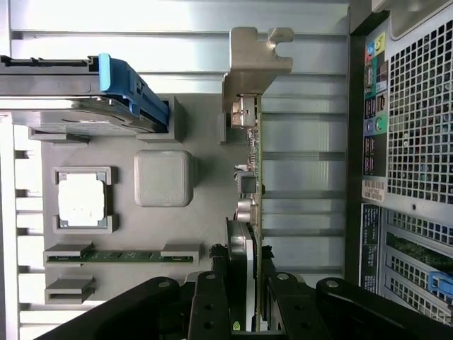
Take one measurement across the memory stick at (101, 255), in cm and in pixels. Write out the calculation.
Physical span: about 13.6 cm
Endpoints: (49, 256), (192, 255)
Span in pixels = sqrt((192 - 49)^2 + (256 - 255)^2) = 143 px
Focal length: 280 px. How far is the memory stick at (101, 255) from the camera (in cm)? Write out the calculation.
Depth = focal length * physical span / span in pixels = 280 * 13.6 / 143 = 26.6 cm
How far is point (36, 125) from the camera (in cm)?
19.4
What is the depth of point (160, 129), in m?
0.234
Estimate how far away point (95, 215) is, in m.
0.265
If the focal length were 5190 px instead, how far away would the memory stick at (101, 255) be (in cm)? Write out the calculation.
Depth = focal length * physical span / span in pixels = 5190 * 13.6 / 143 = 493.6 cm
